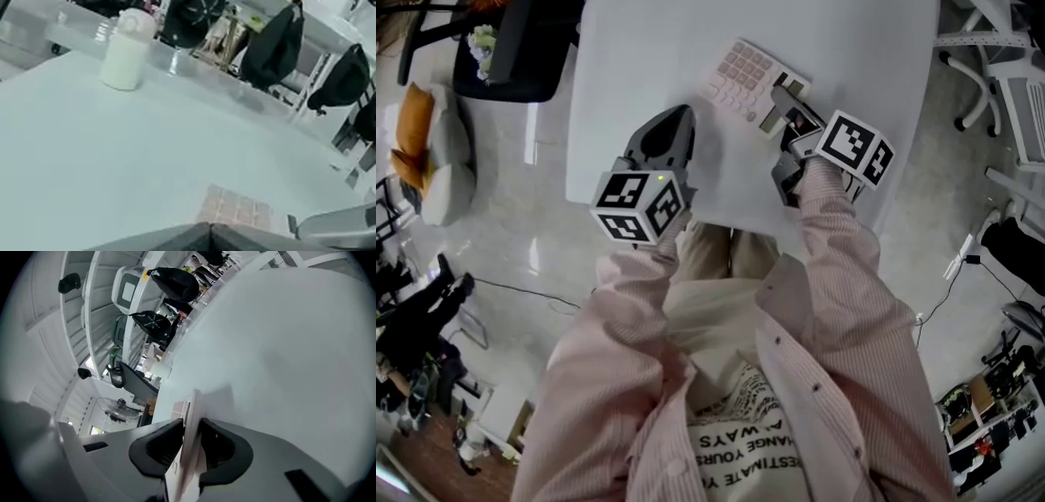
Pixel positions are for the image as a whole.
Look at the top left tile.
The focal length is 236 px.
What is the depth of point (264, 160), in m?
0.398
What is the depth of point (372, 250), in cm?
15.5
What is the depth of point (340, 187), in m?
0.442
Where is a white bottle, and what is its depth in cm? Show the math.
Position in the image: (124, 52)
Endpoints: (108, 44), (147, 55)
Size in the image = √((147 − 108)² + (55 − 44)²) = 41 px
Actual size ≈ 6.8 cm
Distance = focal length × actual size / size in the image = 236 × 6.8 / 41 = 39.1 cm
